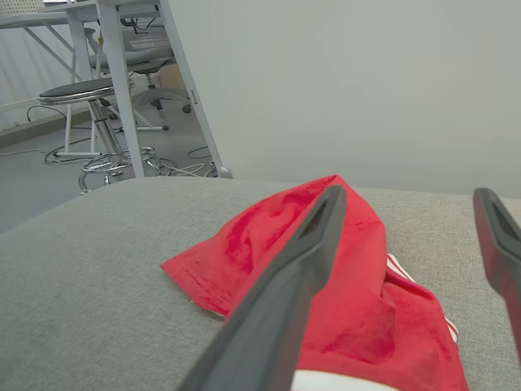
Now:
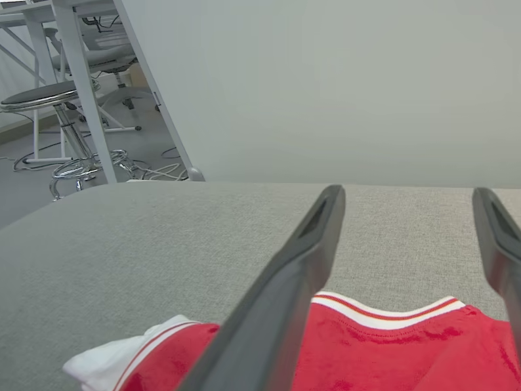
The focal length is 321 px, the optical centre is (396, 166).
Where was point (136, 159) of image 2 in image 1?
[163, 157]
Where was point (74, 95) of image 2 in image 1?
[110, 91]
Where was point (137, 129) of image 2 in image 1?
[164, 129]
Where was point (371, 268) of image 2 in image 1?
[422, 274]
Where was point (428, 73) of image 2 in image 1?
[468, 80]
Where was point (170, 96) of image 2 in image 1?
[206, 95]
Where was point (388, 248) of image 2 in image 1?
[437, 254]
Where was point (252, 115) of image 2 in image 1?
[286, 116]
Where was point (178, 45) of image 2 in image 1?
[219, 45]
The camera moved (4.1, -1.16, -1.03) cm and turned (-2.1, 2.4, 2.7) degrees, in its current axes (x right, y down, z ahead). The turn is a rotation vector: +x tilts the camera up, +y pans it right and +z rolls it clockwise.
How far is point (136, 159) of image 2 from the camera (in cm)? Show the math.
Match in image 1: (163, 157)
Lens distortion: small
Without the rotation = (163, 157) rotated by (2.1, -2.4, -2.7) degrees = (141, 156)
Shift in x = 141 - 136 = 5 px, too small to triangulate
Estimated depth ≈ 166.7 cm
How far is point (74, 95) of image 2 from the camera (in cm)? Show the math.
Match in image 1: (110, 91)
Lens distortion: too large to triangulate
Estimated depth ≈ 115.1 cm
